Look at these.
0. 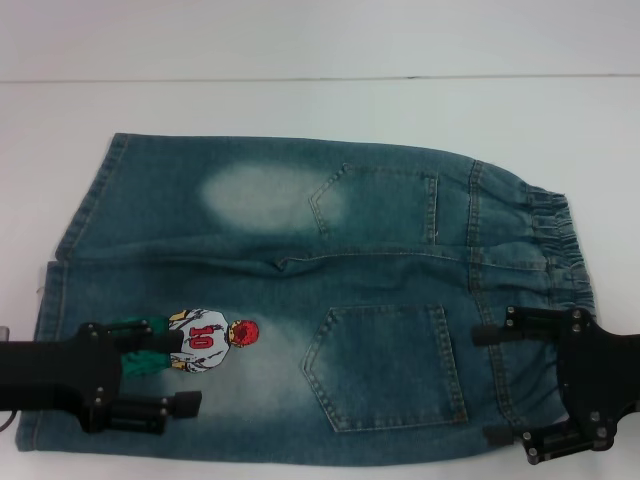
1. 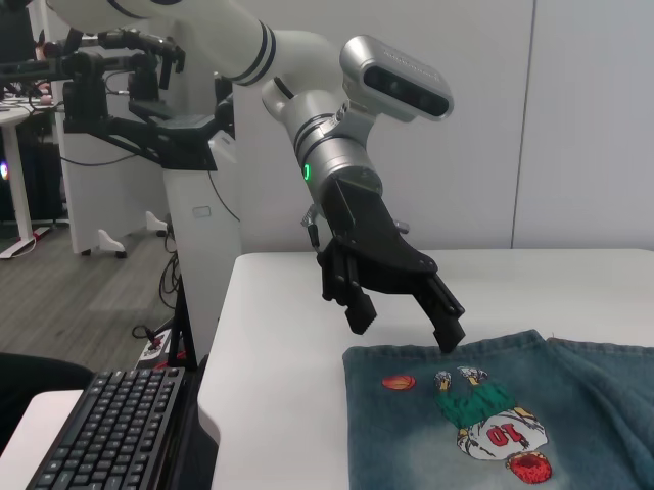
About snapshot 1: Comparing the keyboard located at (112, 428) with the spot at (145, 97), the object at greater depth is the spot at (145, 97).
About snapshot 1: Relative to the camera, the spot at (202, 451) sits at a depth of 507 mm.
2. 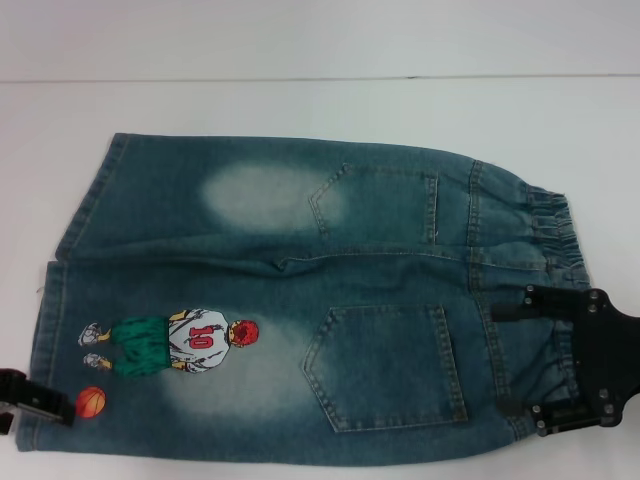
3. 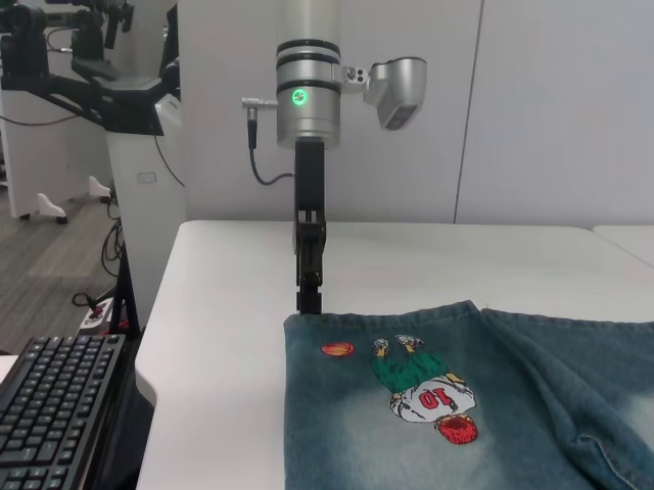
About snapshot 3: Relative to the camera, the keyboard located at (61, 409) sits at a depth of 778 mm.
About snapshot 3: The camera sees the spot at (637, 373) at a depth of 528 mm.
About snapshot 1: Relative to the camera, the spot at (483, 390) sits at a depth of 517 mm.
